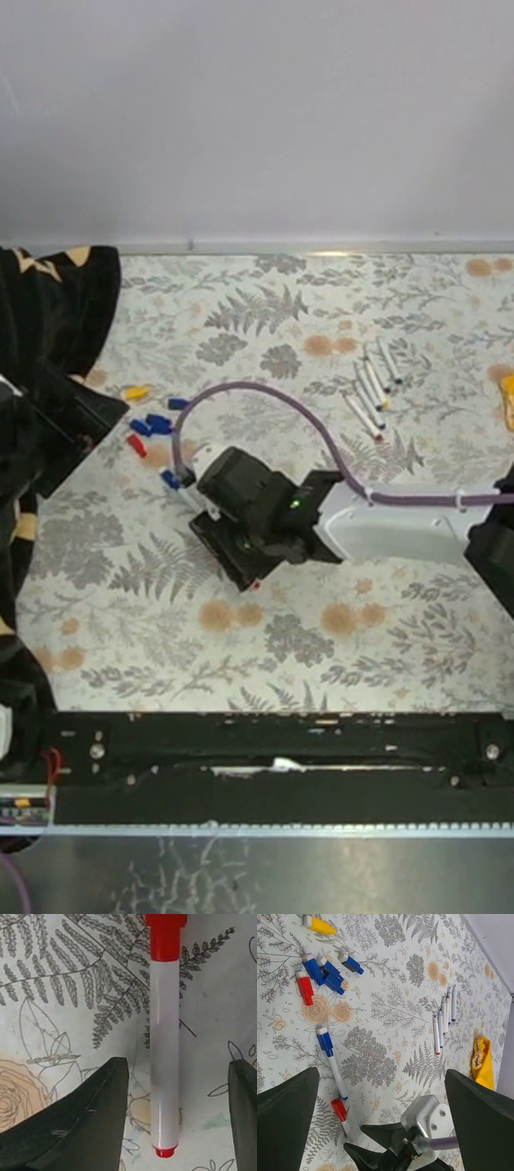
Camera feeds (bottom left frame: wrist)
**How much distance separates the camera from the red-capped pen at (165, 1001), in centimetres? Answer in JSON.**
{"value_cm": 13.9}

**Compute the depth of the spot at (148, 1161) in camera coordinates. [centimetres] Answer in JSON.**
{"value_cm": 17.1}

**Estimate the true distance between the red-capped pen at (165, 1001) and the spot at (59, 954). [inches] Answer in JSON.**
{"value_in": 1.5}

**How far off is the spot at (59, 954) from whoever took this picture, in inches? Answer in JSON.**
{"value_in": 5.8}

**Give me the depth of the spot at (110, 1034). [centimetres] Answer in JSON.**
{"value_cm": 15.4}

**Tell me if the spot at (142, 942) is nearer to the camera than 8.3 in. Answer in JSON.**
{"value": true}

